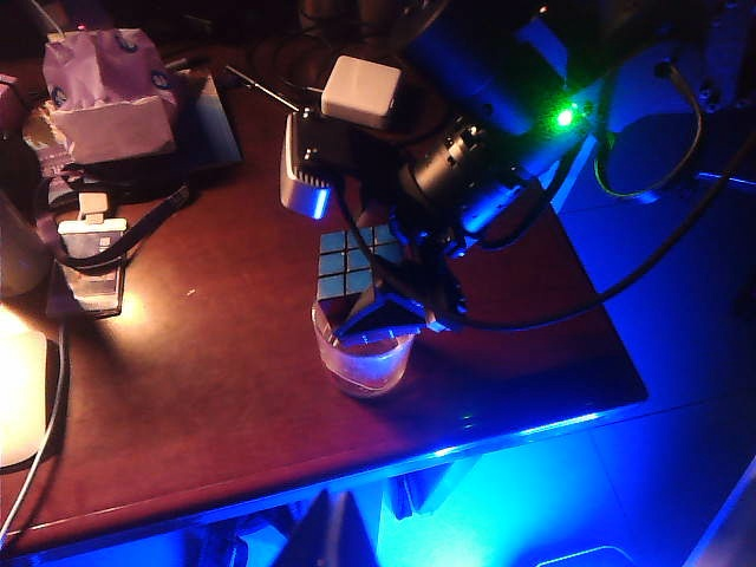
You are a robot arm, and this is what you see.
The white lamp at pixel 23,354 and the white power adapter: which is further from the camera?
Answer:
The white power adapter
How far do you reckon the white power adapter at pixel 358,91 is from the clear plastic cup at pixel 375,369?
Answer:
Approximately 0.348m
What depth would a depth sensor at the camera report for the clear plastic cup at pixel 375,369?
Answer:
Approximately 0.401m
